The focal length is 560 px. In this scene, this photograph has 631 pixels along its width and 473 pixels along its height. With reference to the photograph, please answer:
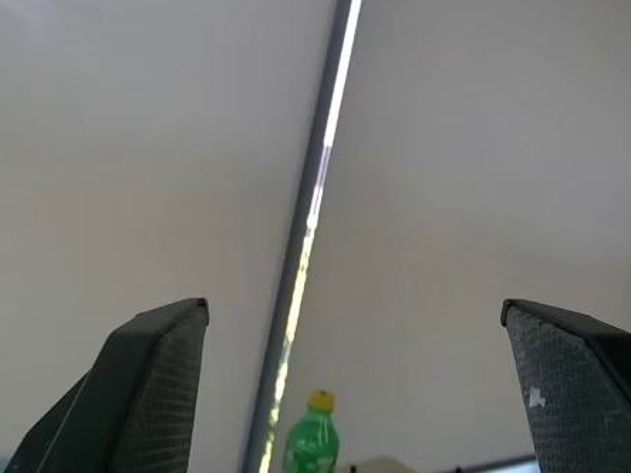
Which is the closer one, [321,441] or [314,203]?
[321,441]

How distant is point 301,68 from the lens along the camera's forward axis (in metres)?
0.908

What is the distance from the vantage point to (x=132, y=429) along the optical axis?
64mm

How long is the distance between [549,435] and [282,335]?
35.00 inches

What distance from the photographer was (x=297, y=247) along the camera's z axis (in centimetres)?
94.1

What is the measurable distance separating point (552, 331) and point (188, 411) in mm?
59

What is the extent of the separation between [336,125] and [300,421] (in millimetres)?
490

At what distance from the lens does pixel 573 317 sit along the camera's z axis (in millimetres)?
88

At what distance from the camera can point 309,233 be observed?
0.944m

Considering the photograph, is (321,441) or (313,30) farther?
(313,30)

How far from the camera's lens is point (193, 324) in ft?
0.309

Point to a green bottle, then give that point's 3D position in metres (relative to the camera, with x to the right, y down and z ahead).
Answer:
(307, 459), at (-0.009, 0.250, 0.617)

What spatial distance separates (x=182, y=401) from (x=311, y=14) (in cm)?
90.2

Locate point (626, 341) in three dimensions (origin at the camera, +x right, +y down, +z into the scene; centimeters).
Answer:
(4.3, 1.5, 7.7)

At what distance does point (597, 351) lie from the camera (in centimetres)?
7.5

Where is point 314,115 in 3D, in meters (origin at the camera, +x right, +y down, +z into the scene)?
(-0.002, -0.196, 0.933)

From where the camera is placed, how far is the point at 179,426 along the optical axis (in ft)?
0.276
